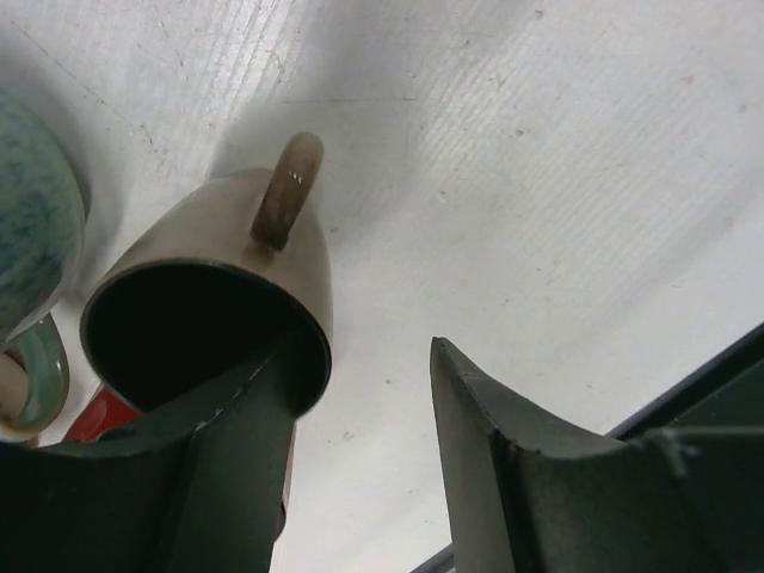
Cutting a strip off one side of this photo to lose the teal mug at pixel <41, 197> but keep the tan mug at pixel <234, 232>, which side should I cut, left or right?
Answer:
Left.
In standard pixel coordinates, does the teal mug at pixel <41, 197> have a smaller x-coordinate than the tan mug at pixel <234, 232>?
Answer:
Yes.
